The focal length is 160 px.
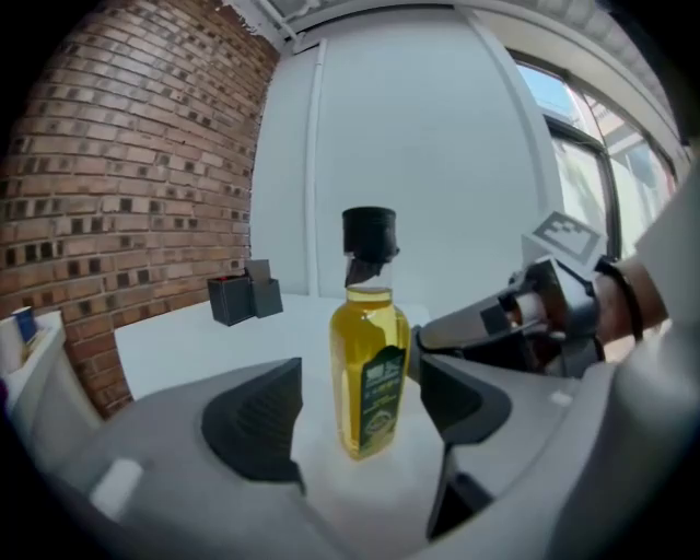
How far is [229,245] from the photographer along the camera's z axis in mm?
633

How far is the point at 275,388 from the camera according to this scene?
60mm

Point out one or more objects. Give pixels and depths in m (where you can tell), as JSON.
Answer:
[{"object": "bottle", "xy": [370, 360], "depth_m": 0.082}, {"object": "tabletop", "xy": [197, 339]}]

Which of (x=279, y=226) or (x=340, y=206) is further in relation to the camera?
(x=279, y=226)

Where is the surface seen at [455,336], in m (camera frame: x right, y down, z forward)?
(0.076, 0.046, 0.110)

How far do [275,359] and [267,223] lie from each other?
25.34 inches

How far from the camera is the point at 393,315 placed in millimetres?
90

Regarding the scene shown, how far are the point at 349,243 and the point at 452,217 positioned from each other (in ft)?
1.697

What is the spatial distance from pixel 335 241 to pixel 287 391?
0.568 metres

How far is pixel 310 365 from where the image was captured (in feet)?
0.797

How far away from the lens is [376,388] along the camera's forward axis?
8.5 cm

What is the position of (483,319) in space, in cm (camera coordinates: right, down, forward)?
(9.1, 3.1, 9.8)

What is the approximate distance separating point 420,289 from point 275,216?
2.206ft

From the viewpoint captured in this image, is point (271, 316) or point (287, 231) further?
point (287, 231)

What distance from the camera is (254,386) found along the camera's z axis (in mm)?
52

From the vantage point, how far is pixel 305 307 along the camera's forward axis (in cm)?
50.3

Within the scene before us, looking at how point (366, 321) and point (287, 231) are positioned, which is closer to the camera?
point (366, 321)

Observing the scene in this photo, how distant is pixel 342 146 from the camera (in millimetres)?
536
